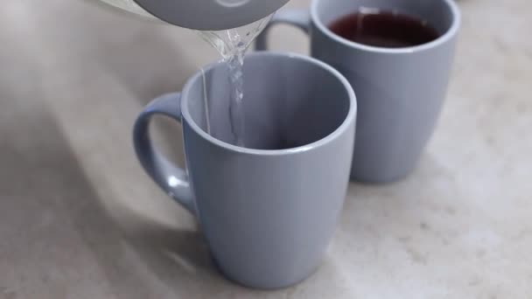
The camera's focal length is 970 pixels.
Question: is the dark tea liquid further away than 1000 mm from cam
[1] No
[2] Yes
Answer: 1

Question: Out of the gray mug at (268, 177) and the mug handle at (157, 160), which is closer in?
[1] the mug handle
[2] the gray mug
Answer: 2

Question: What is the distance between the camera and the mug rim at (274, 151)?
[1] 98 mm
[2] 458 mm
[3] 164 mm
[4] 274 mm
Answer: 2

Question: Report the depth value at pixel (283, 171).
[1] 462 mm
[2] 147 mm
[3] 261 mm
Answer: 1

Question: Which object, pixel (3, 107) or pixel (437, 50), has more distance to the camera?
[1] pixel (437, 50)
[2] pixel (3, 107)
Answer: 2

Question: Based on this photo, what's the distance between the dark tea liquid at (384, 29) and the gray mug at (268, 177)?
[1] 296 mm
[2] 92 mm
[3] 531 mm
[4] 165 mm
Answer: 4

